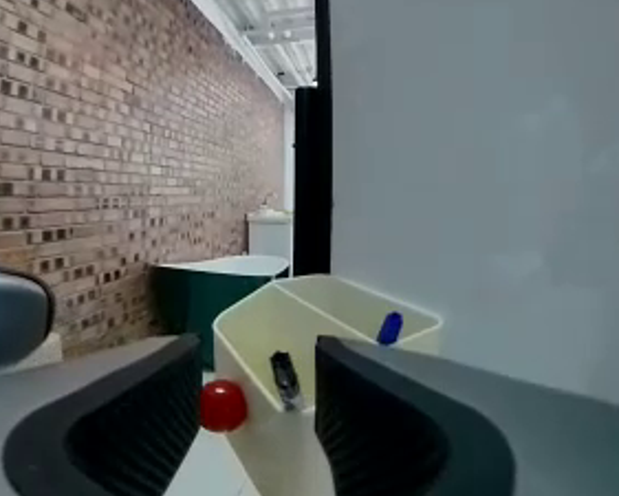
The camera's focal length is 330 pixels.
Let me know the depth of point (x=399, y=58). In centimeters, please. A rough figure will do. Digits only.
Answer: 20
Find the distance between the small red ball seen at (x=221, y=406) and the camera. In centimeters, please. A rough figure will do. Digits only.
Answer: 18
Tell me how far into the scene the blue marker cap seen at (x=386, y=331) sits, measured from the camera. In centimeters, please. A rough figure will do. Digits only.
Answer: 16
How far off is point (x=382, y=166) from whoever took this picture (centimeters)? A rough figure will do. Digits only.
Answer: 23
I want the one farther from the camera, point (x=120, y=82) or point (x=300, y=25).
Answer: point (x=300, y=25)
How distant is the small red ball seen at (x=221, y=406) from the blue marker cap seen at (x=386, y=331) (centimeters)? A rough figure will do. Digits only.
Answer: 10
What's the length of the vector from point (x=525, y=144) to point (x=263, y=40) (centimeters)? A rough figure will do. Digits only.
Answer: 374
